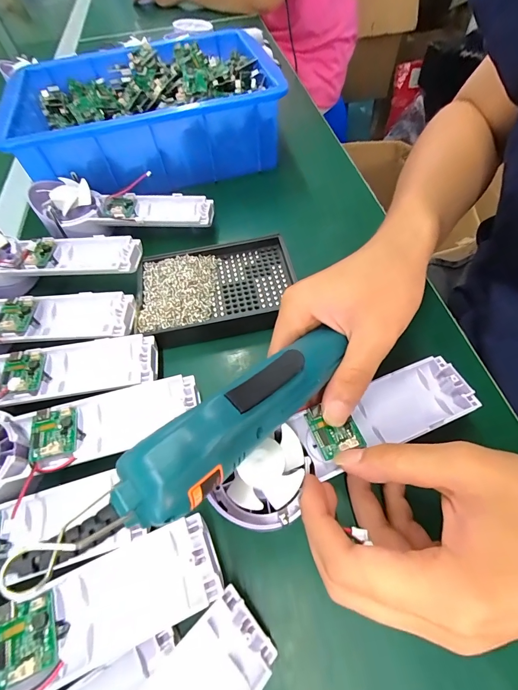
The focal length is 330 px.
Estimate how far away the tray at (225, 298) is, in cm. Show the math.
Edge pixels: (138, 308), (296, 278)
Real size ~ 14.2 cm
Size in the image = sqrt((296 - 138)**2 + (308 - 278)**2) = 161 px
Depth = focal length * real size / size in the image = 330 * 14.2 / 161 = 29.1 cm
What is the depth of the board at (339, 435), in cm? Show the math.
Edge pixels: (312, 406), (334, 457)
Real size ~ 3.4 cm
Size in the image = sqrt((334 - 312)**2 + (457 - 406)**2) = 56 px
Depth = focal length * real size / size in the image = 330 * 3.4 / 56 = 20.0 cm
